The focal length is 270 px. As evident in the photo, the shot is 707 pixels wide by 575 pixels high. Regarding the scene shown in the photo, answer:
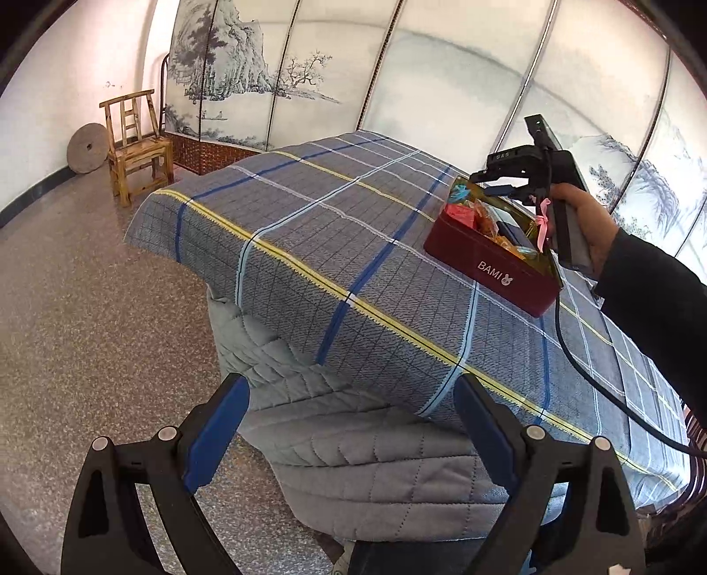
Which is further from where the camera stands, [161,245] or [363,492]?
[161,245]

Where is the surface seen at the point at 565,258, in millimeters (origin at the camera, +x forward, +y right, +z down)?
(221, 228, -45)

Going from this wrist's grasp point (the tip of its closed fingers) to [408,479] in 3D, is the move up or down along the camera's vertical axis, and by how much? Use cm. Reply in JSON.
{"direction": "down", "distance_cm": 13.2}

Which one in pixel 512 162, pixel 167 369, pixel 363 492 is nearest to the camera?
pixel 363 492

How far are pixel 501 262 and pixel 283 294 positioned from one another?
0.227 m

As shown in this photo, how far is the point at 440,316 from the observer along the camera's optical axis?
230mm

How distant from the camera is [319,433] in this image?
324 millimetres

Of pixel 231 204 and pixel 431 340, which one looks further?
pixel 231 204

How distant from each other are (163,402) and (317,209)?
0.734 meters

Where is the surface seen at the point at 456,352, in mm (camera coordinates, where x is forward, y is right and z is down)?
(209, 85, 42)

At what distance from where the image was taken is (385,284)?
238 millimetres

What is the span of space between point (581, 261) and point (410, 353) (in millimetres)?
209

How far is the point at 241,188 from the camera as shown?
294 millimetres

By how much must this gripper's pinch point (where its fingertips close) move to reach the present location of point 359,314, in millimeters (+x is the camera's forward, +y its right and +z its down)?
(87, 7, -24)

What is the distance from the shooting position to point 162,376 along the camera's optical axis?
0.674m

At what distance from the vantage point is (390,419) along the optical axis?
0.930 feet

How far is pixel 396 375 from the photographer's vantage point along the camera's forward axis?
0.224 m

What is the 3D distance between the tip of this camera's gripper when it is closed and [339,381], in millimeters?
272

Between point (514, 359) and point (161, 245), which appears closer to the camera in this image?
point (514, 359)

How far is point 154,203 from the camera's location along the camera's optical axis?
254mm

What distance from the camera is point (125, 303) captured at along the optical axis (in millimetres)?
784

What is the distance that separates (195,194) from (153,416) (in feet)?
2.245

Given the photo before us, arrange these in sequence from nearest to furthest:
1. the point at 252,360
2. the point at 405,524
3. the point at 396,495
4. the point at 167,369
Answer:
the point at 405,524 → the point at 396,495 → the point at 252,360 → the point at 167,369

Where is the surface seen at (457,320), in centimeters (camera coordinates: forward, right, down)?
(23.5, 9.6, 1.8)

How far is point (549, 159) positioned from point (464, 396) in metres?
0.293

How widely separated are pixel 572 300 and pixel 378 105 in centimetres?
89.4

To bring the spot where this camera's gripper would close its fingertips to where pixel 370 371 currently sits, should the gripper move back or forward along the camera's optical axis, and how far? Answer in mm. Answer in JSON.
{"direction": "forward", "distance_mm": 102}
